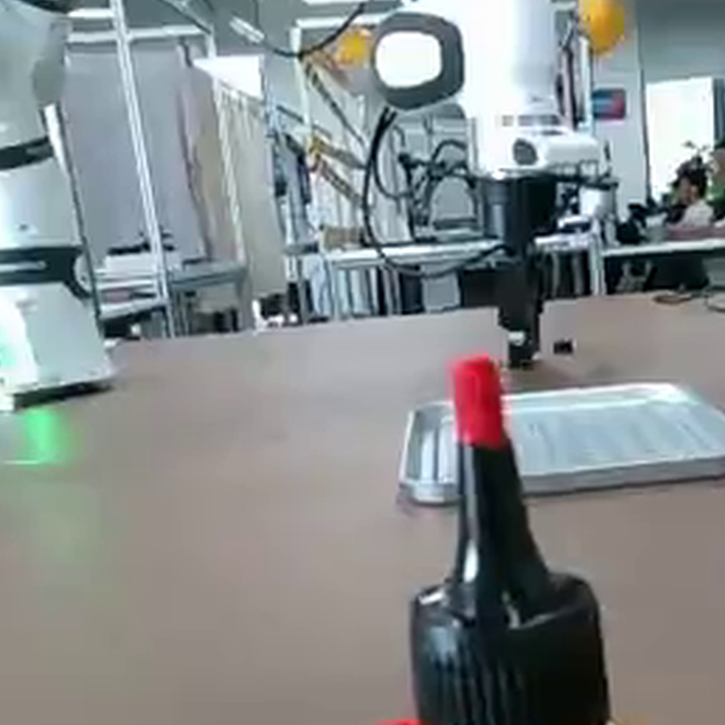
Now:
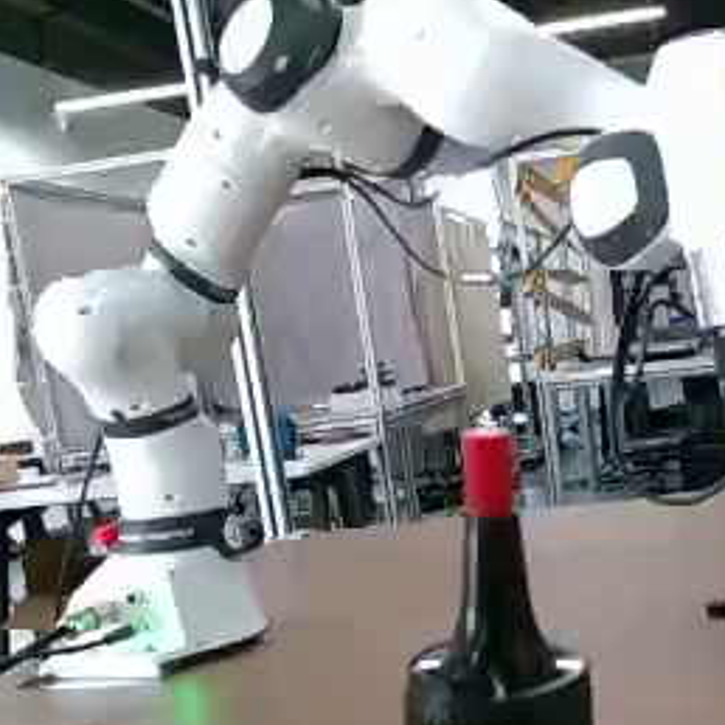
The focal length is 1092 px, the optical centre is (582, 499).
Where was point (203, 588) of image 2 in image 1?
[54, 325]
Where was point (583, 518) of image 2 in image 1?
[409, 322]
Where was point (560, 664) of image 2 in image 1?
moved
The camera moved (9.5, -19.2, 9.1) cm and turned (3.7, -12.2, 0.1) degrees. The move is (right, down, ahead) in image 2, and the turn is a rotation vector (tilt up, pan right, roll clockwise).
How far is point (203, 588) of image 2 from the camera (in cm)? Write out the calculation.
In image 1: (54, 325)
Lens distortion: small
Without the rotation = (54, 325) rotated by (-3.7, 12.2, -0.1) degrees = (320, 408)
Disparity in y = 408 - 588 = -180 px
Pixels from centre = 408 - 499 = -91 px
Depth = (focal length * move down - pixels from centre * move ahead) / disparity = (1092 * (-19.2) - (-91) * 9.1) / (-180) = (-20966.4 - (-828.1)) / (-180) = -20138.3 / (-180) = 111.9 cm
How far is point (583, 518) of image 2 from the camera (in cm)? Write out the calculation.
In image 1: (409, 322)
Lens distortion: small
Without the rotation = (409, 322) rotated by (-3.7, 12.2, -0.1) degrees = (643, 396)
Disparity in y = 396 - 518 = -122 px
Pixels from centre = 396 - 499 = -103 px
Depth = (focal length * move down - pixels from centre * move ahead) / disparity = (1092 * (-19.2) - (-103) * 9.1) / (-122) = (-20966.4 - (-937.3)) / (-122) = -20029.1 / (-122) = 164.2 cm
